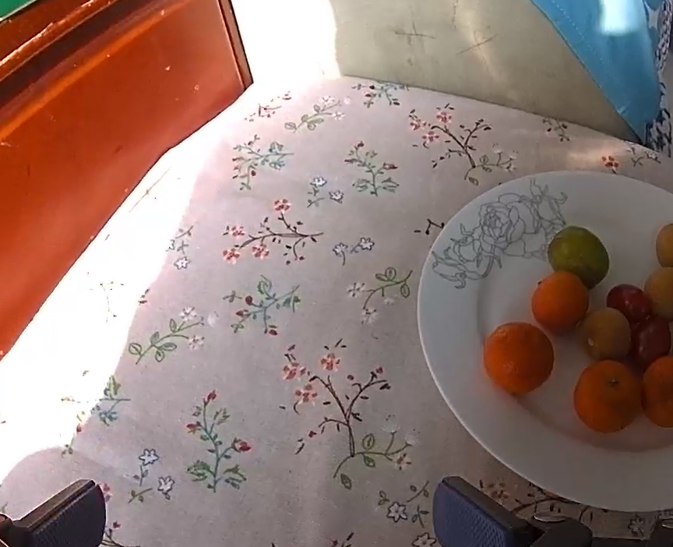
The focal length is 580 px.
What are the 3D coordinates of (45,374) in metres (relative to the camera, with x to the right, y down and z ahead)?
(-0.168, 0.056, 0.304)

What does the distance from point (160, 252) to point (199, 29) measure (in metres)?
0.182

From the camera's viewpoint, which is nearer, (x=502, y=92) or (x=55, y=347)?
(x=55, y=347)

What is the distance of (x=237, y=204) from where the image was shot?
370 millimetres

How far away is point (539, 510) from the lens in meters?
0.223

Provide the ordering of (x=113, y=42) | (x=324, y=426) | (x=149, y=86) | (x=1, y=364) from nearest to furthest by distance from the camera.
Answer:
(x=324, y=426) → (x=1, y=364) → (x=113, y=42) → (x=149, y=86)

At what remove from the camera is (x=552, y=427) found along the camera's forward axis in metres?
0.240

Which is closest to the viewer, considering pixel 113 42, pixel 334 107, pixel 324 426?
pixel 324 426

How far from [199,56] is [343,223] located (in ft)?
0.616

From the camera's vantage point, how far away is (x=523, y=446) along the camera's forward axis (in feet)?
0.760

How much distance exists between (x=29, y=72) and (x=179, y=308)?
16.8 cm

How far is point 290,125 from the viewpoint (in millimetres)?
418

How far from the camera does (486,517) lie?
0.357 ft

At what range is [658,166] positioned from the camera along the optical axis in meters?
0.339

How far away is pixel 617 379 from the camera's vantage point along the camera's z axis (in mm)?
227

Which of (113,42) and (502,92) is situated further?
(502,92)

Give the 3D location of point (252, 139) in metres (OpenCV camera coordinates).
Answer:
(-0.059, -0.099, 0.414)

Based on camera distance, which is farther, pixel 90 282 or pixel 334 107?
pixel 334 107

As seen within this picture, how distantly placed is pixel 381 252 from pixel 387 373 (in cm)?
7.9

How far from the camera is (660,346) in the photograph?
24.3cm

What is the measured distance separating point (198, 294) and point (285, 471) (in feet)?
0.407

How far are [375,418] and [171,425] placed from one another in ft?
0.331

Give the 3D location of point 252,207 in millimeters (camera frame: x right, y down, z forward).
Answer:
(-53, -42, 367)
